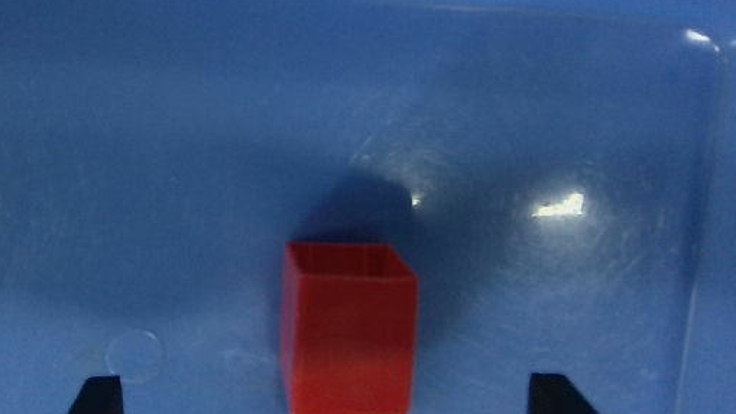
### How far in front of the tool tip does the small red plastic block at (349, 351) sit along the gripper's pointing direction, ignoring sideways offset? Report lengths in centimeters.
1.0

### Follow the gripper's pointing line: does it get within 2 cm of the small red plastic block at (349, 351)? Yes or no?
yes

